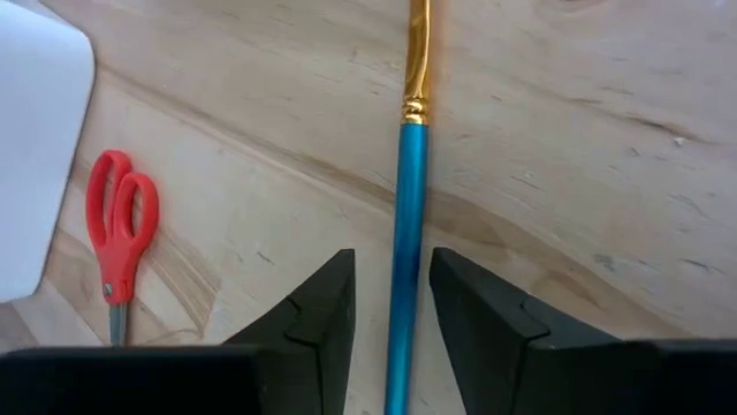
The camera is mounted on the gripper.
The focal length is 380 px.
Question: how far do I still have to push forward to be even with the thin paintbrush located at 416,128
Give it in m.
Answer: 0.015 meters.

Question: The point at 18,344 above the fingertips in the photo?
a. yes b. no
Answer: b

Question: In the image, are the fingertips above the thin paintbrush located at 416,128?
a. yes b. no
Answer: b

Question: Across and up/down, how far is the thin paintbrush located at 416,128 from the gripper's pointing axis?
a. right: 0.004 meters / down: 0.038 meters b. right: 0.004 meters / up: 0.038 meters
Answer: b

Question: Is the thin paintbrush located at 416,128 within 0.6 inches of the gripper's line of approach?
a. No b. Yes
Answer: a

